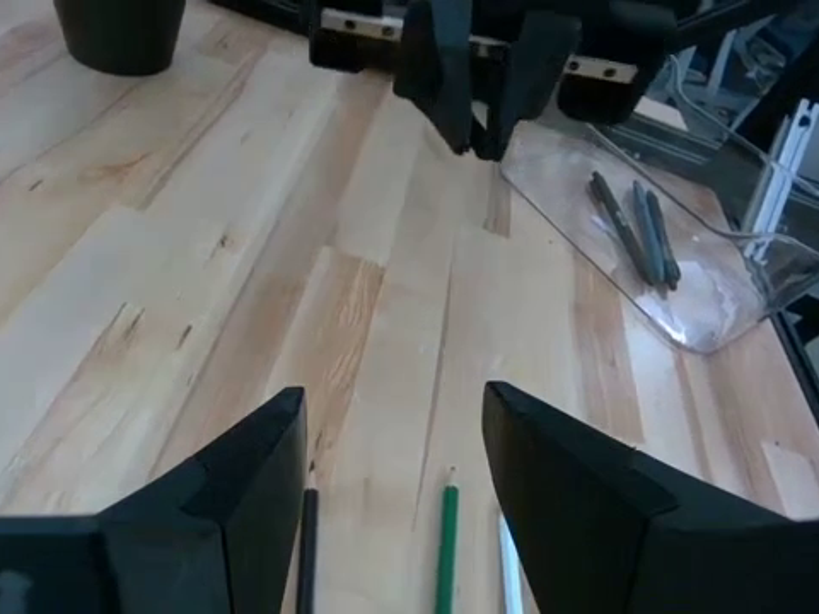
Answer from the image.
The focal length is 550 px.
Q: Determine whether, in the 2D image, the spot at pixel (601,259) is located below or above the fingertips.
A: Above.
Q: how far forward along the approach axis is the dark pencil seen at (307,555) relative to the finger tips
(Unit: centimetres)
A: 8.6 cm.
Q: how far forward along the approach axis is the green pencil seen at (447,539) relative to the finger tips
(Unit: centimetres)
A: 10.4 cm.
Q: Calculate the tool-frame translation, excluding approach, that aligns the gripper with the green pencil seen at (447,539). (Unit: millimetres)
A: 38 mm to the right, 128 mm down.
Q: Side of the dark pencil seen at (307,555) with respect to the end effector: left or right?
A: Left.
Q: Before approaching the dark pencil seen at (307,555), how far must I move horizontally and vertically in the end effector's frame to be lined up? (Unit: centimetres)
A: 2.5 cm to the left, 11.9 cm down.
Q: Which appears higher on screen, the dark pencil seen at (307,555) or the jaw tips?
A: The jaw tips.
